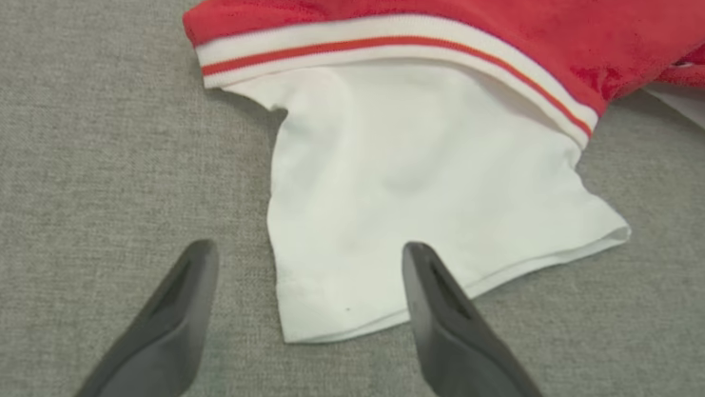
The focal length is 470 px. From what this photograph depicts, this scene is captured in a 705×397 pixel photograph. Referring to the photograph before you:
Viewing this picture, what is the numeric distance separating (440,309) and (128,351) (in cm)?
5.4

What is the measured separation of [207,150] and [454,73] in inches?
3.66

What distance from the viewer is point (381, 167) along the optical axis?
0.535 feet

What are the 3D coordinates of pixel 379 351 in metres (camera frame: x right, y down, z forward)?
(0.008, 0.046, 0.137)

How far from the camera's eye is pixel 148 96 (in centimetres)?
16.6

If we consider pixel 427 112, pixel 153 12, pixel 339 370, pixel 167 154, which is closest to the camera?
pixel 339 370

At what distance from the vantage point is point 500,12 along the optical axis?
0.190m

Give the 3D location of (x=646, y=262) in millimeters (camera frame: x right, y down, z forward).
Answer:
(109, 24, 182)

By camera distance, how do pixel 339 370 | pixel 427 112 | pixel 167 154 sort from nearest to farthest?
pixel 339 370, pixel 167 154, pixel 427 112

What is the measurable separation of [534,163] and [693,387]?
0.092 meters

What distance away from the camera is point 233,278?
13.6 centimetres

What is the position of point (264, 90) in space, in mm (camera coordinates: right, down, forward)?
(-32, -39, 167)

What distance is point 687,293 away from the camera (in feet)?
0.588

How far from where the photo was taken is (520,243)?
0.161 metres

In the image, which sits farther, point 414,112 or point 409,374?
point 414,112

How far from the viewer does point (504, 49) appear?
18.2 centimetres

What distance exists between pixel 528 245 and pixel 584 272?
0.089ft

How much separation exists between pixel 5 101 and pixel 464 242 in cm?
16.6

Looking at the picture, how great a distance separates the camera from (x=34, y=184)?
0.135 m

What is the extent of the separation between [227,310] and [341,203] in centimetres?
5.1

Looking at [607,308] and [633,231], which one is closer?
[607,308]

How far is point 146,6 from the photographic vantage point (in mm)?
195
